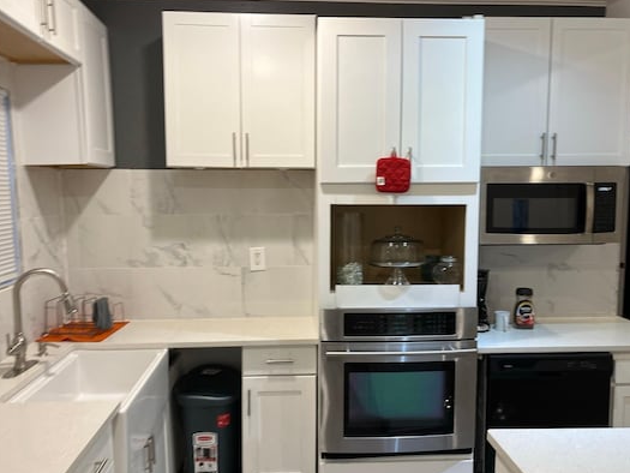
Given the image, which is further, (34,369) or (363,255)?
(363,255)

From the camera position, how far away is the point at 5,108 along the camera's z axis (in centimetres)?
234

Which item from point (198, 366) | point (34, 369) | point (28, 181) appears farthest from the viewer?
point (198, 366)

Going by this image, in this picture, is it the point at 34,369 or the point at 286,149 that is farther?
the point at 286,149

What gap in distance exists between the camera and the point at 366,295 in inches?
94.7

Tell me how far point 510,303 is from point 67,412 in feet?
7.64

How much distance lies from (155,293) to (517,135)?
6.77 feet

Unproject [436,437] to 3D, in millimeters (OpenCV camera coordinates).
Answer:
(561, 930, 2443)

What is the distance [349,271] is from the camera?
2.54 m

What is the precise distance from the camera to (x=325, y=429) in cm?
242

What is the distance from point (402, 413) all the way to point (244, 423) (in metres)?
0.75

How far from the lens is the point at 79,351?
240cm

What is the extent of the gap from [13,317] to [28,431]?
0.91 m

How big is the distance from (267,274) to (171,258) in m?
0.53

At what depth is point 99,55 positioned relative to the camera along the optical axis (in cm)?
268

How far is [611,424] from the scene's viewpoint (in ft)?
8.23

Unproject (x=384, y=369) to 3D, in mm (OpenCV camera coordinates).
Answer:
(317, 604, 2411)

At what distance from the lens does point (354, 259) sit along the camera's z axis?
8.87ft

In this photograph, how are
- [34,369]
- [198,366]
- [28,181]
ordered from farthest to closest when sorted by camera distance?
[198,366] > [28,181] > [34,369]

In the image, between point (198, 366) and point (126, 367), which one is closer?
point (126, 367)

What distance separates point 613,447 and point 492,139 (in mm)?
1608

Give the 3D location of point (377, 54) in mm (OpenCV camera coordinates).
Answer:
(275, -800, 2357)

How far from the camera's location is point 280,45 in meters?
2.57
